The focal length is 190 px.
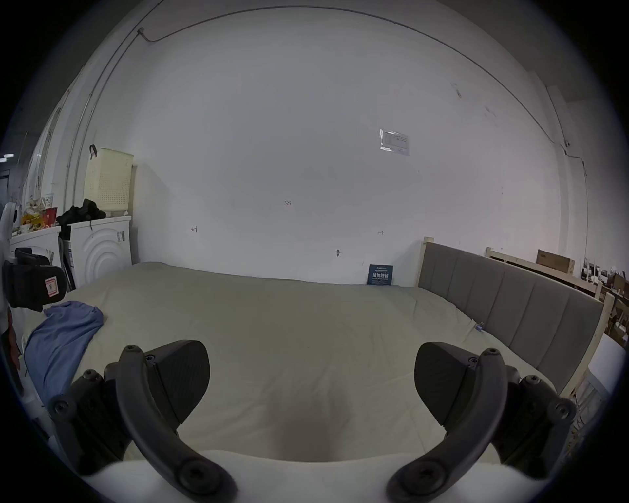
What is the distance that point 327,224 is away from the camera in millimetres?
1132

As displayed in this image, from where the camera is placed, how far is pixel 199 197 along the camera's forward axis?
1.057 m

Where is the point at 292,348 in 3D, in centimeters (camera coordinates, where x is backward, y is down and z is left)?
(-49.6, 28.4, 6.6)

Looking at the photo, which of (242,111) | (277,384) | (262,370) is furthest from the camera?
(242,111)

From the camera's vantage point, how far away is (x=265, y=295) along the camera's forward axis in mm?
854

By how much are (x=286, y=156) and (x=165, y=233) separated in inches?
40.73

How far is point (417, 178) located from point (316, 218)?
2.491ft

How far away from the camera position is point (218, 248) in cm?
112.4

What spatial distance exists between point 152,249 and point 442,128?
2.458 meters

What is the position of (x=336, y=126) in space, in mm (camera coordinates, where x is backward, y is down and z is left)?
(-1015, -806, -143)

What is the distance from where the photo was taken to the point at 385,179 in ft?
3.592

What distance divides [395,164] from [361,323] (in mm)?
1014

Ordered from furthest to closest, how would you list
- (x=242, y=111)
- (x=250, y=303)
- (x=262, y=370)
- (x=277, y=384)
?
1. (x=242, y=111)
2. (x=250, y=303)
3. (x=262, y=370)
4. (x=277, y=384)

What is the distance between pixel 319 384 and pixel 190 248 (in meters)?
1.197

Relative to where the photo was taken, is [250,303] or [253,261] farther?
[253,261]

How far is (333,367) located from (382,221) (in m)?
0.957

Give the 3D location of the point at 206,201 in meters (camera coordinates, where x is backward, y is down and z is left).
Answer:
(-1.066, -0.330, 0.713)

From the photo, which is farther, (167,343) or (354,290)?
(354,290)

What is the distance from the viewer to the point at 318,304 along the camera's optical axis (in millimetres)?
812

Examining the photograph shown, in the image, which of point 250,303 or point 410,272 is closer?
point 250,303

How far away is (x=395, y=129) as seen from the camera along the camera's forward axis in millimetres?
1026

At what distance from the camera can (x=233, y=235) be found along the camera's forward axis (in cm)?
111.5

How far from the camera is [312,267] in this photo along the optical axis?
1175 mm
